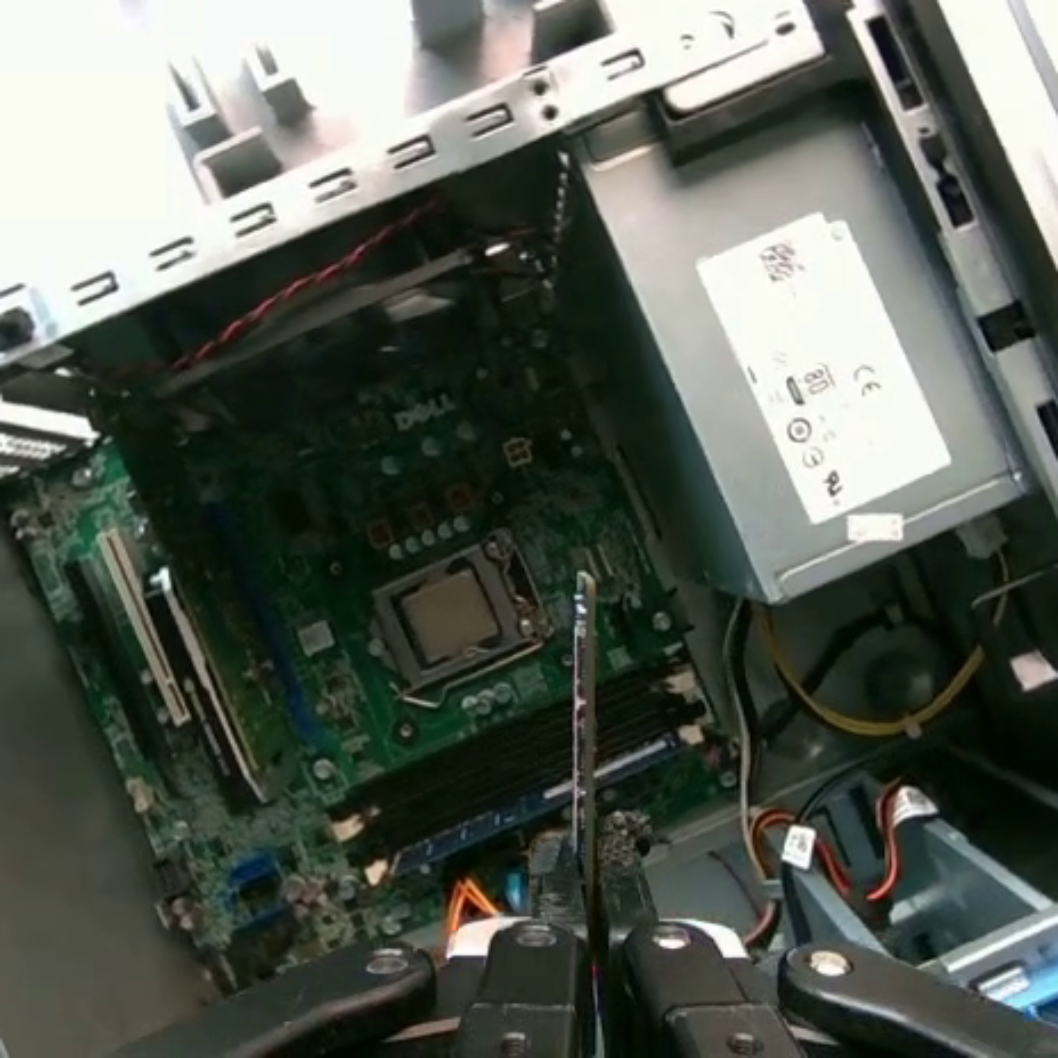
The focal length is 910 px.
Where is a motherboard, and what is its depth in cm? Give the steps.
Pixel: (306, 584)
Edges: (100, 726), (637, 522)
Size in the image = √((637 − 100)² + (726 − 522)²) = 574 px
Physical size ≈ 24.5 cm
Depth = focal length × physical size / size in the image = 910 × 24.5 / 574 = 38.8 cm
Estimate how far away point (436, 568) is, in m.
0.381
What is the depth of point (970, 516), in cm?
24.6
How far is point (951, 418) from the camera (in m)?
0.246
